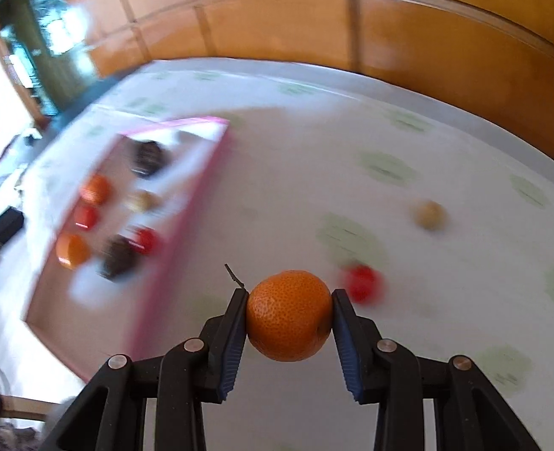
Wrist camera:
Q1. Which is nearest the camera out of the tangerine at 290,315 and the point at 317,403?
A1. The tangerine at 290,315, by the look of it.

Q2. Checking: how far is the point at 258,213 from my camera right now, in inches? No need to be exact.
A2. Depth: 9 inches.

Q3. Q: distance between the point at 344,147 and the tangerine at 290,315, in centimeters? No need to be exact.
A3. It comes to 23 centimeters.

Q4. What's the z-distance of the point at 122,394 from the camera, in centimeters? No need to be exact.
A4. About 5 centimeters from the camera.

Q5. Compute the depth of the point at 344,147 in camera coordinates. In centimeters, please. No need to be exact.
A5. The point at 344,147 sits about 27 centimeters away.

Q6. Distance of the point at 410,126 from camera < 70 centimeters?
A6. yes

